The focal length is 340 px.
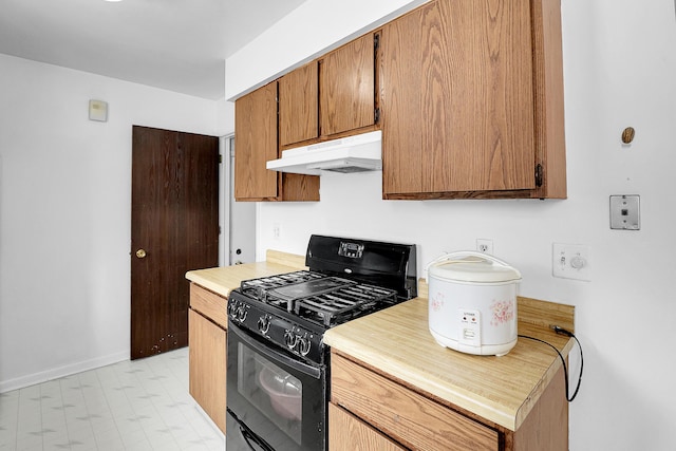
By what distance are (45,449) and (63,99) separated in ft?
7.94

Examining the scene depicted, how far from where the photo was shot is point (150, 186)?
9.82 ft

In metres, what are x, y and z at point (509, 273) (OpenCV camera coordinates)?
(0.49, 0.13, 0.95)

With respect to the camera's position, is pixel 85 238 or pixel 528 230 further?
pixel 85 238

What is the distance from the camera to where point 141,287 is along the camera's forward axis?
2975 mm

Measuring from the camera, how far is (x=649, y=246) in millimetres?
1003

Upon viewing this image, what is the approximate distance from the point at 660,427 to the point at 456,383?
711 millimetres

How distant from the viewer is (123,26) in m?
2.06

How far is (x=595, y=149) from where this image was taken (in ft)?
3.58

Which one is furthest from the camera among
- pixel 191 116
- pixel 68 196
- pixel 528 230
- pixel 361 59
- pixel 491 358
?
pixel 191 116

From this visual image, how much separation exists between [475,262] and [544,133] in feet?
1.39

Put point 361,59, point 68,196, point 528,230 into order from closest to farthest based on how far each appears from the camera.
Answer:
point 528,230, point 361,59, point 68,196

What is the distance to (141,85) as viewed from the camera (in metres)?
3.01

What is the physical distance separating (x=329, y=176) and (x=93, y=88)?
225 cm

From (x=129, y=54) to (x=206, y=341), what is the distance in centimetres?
210

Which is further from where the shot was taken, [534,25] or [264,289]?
[264,289]

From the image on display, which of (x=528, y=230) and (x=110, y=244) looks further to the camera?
(x=110, y=244)

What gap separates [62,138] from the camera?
2641 mm

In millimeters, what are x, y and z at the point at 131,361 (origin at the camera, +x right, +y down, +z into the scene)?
(-1813, 1196, 2957)

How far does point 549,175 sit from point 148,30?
93.5 inches

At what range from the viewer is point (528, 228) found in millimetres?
1237

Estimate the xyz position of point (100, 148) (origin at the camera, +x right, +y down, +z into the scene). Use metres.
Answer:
(-1.98, -0.65, 2.82)

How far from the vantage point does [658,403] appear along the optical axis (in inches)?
39.1
